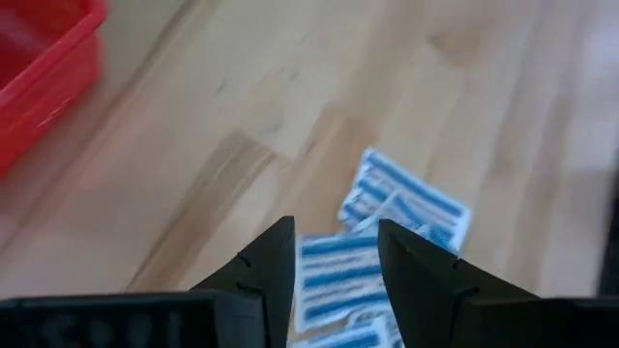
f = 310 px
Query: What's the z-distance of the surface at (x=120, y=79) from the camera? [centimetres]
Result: Around 16.6cm.
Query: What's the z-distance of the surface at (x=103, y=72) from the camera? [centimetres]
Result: Around 16.3cm.
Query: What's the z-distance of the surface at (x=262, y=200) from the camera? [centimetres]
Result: Around 18.1cm.
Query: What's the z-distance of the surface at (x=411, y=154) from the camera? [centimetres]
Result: Around 21.9cm.
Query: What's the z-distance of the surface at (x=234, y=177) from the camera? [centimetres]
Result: Around 17.8cm.
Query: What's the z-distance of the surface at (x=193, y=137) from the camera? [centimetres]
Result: Around 17.4cm.
